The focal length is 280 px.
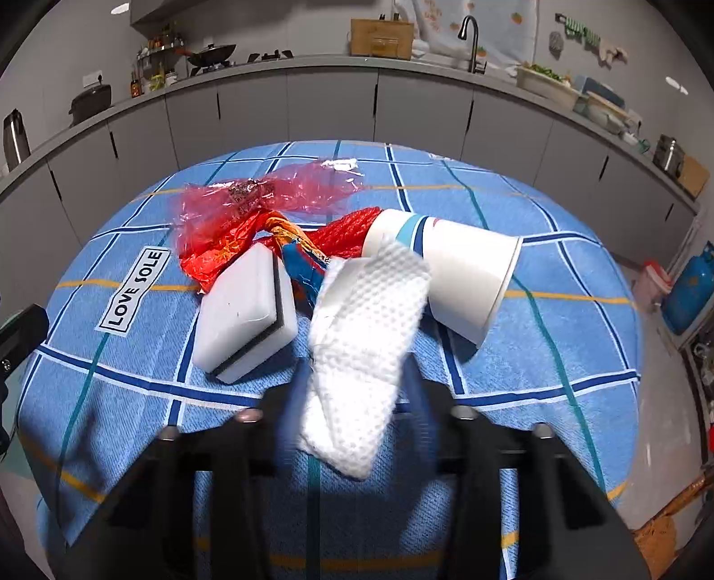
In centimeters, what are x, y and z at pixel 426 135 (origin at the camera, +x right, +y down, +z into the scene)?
(32.6, -71.7, 112.3)

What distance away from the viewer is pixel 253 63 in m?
0.93

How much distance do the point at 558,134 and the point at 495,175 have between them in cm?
114.8

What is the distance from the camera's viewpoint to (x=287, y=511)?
9.2 centimetres

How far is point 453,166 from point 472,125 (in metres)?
0.98

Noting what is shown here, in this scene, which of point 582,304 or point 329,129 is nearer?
point 582,304

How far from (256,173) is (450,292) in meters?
0.28

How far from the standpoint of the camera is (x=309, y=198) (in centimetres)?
16.9

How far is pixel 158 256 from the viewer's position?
199mm

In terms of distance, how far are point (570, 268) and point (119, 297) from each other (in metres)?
0.40

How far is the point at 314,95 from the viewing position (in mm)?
1054

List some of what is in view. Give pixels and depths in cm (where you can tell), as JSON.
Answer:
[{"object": "white paper towel", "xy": [370, 322], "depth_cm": 12.3}, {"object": "white paper cup", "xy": [464, 277], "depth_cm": 13.1}, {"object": "blue checked tablecloth", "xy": [559, 358], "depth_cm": 14.5}, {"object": "blue gas cylinder", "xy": [691, 290]}, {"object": "white sponge block", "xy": [244, 313], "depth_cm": 11.2}]

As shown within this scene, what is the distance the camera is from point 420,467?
0.11 m

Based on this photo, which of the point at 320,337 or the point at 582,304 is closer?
the point at 320,337

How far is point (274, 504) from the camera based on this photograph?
0.307 feet

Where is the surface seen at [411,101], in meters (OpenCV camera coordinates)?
(0.248, -0.840, 1.016)

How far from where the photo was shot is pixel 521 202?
0.890 feet

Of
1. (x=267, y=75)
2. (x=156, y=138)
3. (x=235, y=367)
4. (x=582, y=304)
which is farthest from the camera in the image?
(x=156, y=138)
